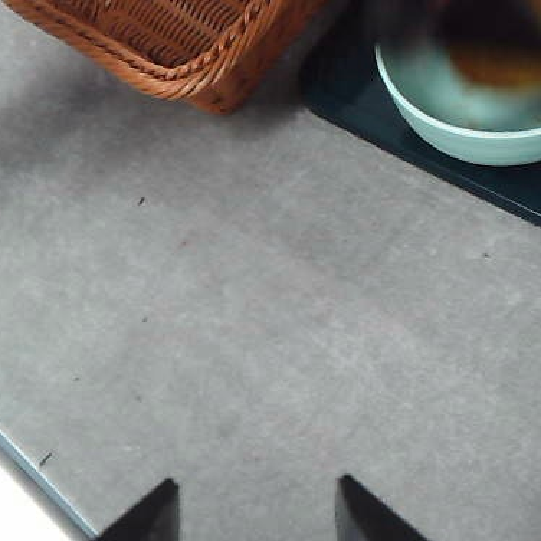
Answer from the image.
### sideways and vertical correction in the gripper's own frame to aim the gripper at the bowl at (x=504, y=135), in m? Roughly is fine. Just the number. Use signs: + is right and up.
[0.10, 0.05]

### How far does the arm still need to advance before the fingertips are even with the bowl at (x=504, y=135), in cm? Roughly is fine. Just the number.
17

